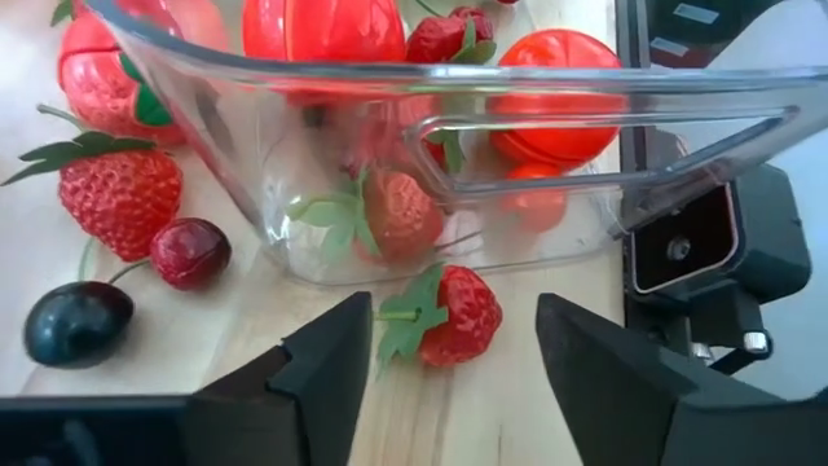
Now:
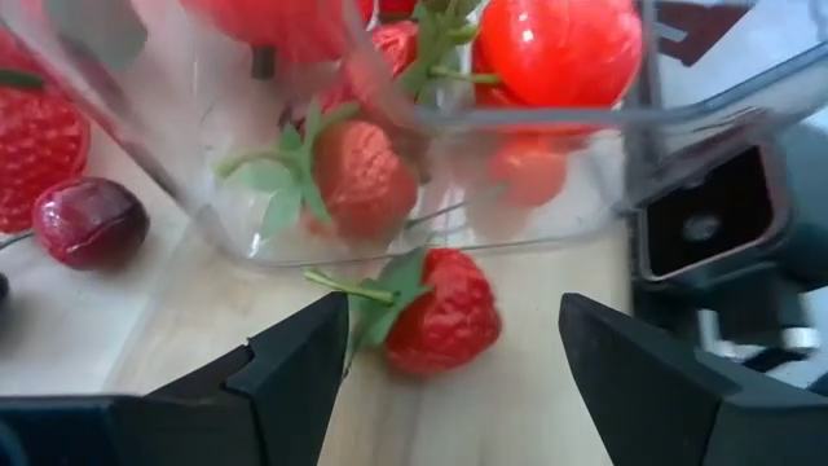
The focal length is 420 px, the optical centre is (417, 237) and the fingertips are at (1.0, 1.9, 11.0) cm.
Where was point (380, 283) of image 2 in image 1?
[405, 297]
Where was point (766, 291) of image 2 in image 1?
[731, 303]
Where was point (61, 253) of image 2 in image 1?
[173, 278]
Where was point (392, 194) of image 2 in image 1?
[425, 227]
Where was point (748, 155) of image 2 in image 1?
[717, 192]
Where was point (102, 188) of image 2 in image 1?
[199, 226]
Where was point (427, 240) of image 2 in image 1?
[452, 260]
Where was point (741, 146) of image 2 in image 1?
[712, 185]
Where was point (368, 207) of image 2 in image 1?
[406, 238]
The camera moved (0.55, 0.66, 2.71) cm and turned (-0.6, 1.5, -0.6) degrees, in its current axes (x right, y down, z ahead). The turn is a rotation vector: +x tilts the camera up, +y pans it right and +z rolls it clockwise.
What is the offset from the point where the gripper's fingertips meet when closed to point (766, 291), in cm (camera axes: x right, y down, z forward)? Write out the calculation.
In image 1: (731, 303)
Lens distortion: small
Without the rotation = (731, 303) rotated by (0.6, -1.5, 0.6) degrees = (713, 300)
Shift in x = 713 - 766 = -53 px
Pixels from centre = 713 - 417 = 296 px
Depth = (focal length * move right - pixels from centre * move ahead) / shift = (420 * 0.55 - 296 * 2.71) / (-53) = (231 - 802.16) / (-53) = -571.16 / (-53) = 10.8 cm
Right of the camera = (x - centre x) * depth / focal length = (766 - 417) * 10.8 / 420 = 9.0 cm
Down from the camera = (y - centre y) * depth / focal length = (291 - 237) * 10.8 / 420 = 1.4 cm
From the fingertips = (right, down, depth) - fingertips = (9.0, 1.4, 10.8) - (1.0, 1.9, 11.0) = (8.0, -0.5, -0.2) cm
Between the fingers? no
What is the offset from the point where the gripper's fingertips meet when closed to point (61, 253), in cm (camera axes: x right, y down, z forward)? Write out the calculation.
In image 1: (173, 278)
Lens distortion: small
Without the rotation = (173, 278) rotated by (0.6, -1.5, 0.6) degrees = (158, 272)
Shift in x = 158 - 61 = 97 px
Pixels from centre = 158 - 417 = -259 px
Depth = (focal length * move right - pixels from centre * move ahead) / shift = (420 * 0.55 - (-259) * 2.71) / 97 = (231 - (-701.89)) / 97 = 932.89 / 97 = 9.6 cm
Right of the camera = (x - centre x) * depth / focal length = (61 - 417) * 9.6 / 420 = -8.1 cm
Down from the camera = (y - centre y) * depth / focal length = (253 - 237) * 9.6 / 420 = 0.4 cm
From the fingertips = (right, down, depth) - fingertips = (-8.1, 0.4, 9.6) - (1.0, 1.9, 11.0) = (-9.1, -1.5, -1.4) cm
Between the fingers? no
